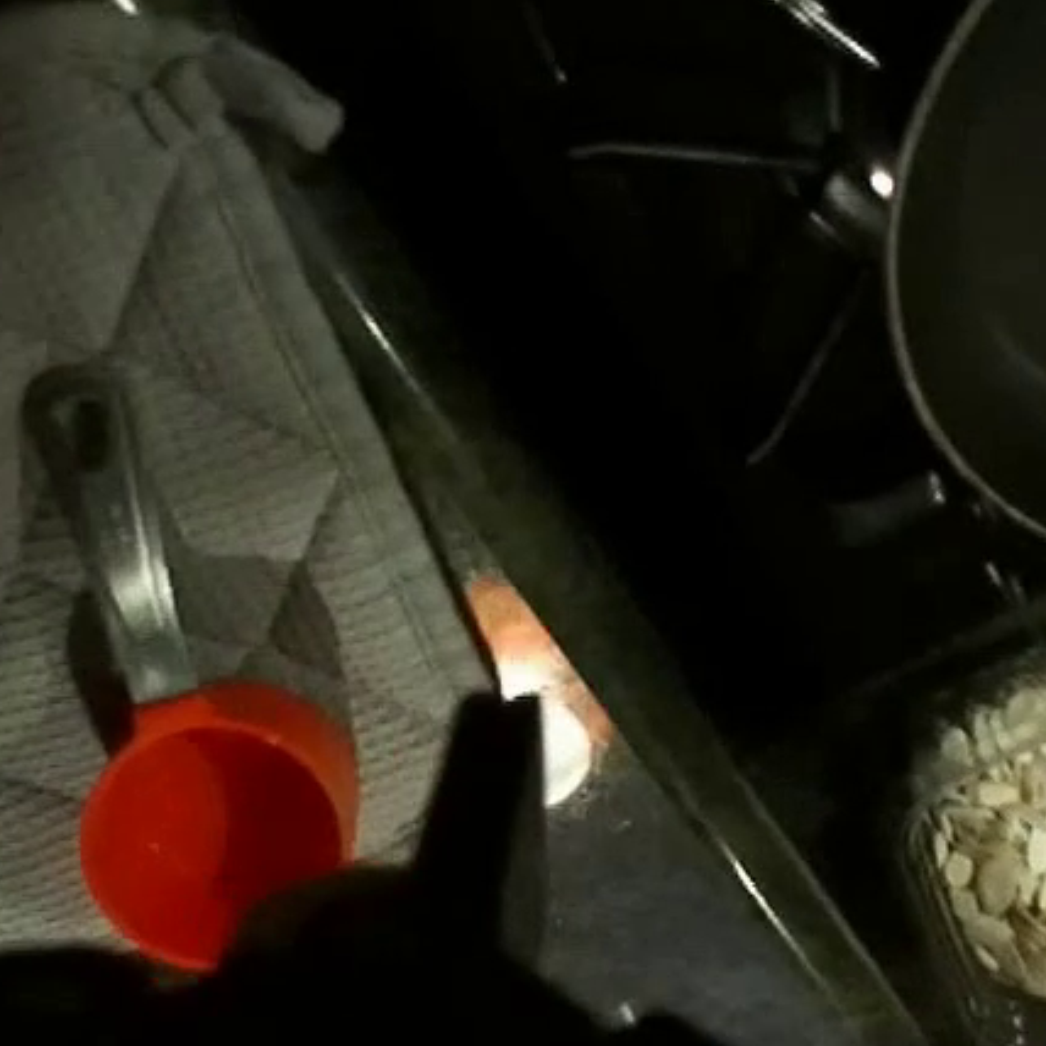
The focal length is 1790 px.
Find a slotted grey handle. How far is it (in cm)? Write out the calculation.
Location: (74, 399)
Endpoints: (61, 364), (171, 696)
Apparent span = √((171 − 61)² + (696 − 364)²) = 350 px
Real span ≈ 6.7 cm
Depth = focal length × real span ÷ apparent span = 1790 × 6.7 ÷ 350 = 34.3 cm
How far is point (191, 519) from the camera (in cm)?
36.0
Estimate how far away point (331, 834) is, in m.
0.36
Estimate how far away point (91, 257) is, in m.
0.33
